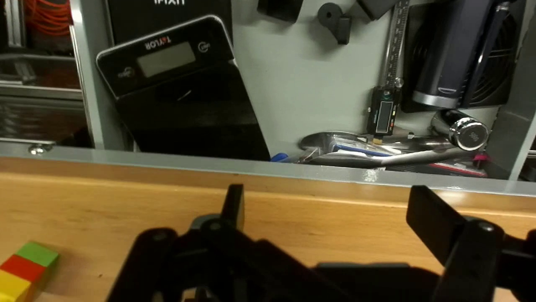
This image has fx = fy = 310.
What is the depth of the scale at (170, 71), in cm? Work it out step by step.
Real span ≈ 14.7 cm
Edge pixels: (126, 125), (243, 85)
Span in pixels = √((243 - 126)² + (125 - 85)²) = 124 px
Depth = focal length × real span / span in pixels = 310 × 14.7 / 124 = 36.8 cm
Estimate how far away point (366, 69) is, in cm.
38.1
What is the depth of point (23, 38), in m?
1.076
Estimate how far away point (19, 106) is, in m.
0.500
